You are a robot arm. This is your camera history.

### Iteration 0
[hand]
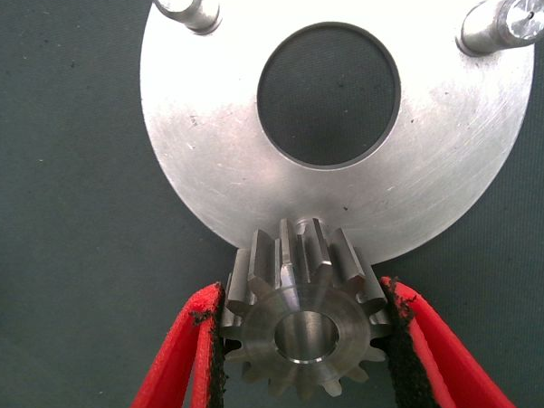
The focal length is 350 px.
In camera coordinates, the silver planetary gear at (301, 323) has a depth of 8.2 cm.

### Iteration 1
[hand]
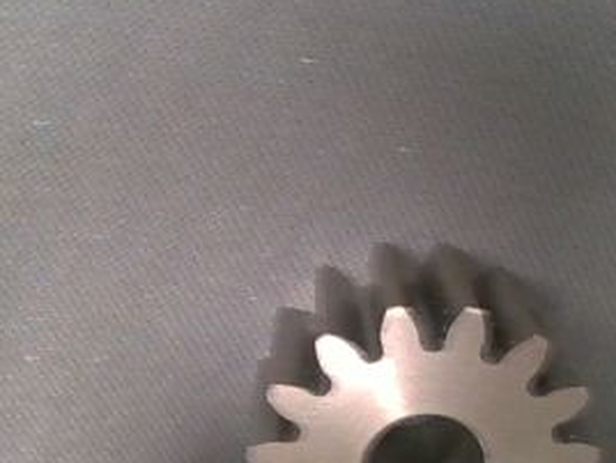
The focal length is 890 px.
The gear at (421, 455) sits 11.8 cm from the camera.

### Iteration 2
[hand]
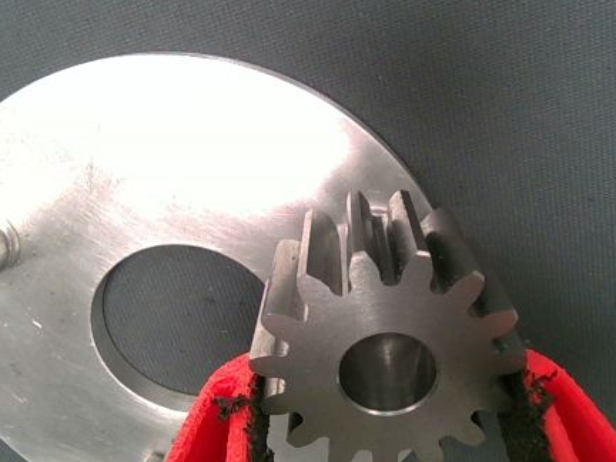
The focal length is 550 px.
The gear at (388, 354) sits 9.0 cm from the camera.
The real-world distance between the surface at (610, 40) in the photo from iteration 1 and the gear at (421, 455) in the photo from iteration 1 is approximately 5.9 cm.
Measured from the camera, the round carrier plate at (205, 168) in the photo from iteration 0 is 13.4 cm away.

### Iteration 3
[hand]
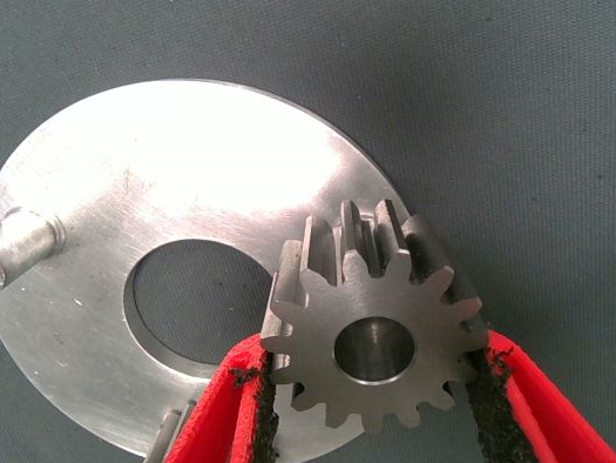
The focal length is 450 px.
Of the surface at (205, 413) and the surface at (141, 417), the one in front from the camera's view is the surface at (205, 413).
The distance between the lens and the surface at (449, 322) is 7.7 cm.
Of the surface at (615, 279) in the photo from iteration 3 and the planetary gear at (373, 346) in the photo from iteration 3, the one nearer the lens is the planetary gear at (373, 346) in the photo from iteration 3.
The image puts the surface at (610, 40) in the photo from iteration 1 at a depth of 11.4 cm.
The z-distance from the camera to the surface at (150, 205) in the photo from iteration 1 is 12.0 cm.
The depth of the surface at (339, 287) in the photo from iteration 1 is 11.9 cm.
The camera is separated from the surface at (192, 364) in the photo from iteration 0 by 7.8 cm.
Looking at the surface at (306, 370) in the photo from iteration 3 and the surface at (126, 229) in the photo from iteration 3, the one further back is the surface at (126, 229) in the photo from iteration 3.
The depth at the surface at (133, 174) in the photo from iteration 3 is 12.2 cm.
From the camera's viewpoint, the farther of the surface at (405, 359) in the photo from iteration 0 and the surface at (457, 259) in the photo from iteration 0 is the surface at (457, 259) in the photo from iteration 0.
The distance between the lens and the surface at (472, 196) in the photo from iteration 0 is 13.0 cm.
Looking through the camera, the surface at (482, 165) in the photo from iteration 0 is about 12.6 cm away.
